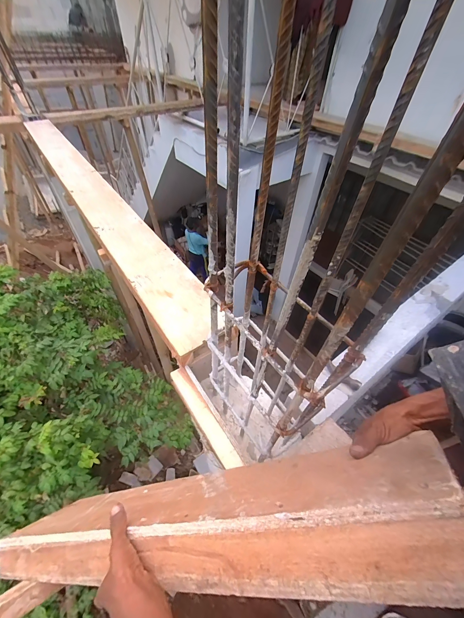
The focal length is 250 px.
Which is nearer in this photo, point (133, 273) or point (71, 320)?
point (133, 273)

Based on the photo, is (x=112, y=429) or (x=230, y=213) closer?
(x=230, y=213)

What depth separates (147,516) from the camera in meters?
0.369

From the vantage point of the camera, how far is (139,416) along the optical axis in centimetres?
166.2

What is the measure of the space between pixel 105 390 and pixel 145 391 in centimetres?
26.6

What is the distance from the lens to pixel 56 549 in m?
0.433

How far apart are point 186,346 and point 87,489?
1253 millimetres

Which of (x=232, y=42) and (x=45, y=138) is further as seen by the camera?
(x=45, y=138)

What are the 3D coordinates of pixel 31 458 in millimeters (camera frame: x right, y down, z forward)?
(-1011, 750, 1257)

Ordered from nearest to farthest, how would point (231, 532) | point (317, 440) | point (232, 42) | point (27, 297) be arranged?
1. point (232, 42)
2. point (231, 532)
3. point (317, 440)
4. point (27, 297)

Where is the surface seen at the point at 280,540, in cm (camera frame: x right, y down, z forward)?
(4.7, 22.5, 24.3)

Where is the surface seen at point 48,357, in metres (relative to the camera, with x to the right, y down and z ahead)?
(-1.108, 0.291, 1.506)

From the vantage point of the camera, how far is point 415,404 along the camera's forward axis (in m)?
0.350

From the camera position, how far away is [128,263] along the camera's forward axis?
808 mm

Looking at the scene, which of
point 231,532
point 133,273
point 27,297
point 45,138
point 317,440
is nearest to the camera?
point 231,532

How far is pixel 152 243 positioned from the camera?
34.45 inches

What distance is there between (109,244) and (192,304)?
16.19 inches

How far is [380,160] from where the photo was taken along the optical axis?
0.825 ft

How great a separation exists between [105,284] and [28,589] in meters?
2.265

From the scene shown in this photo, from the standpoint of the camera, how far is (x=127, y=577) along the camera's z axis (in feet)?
0.961

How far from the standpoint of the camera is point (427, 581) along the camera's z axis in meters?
0.186

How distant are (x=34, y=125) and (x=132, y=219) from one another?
129.1 centimetres

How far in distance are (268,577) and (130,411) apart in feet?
5.372
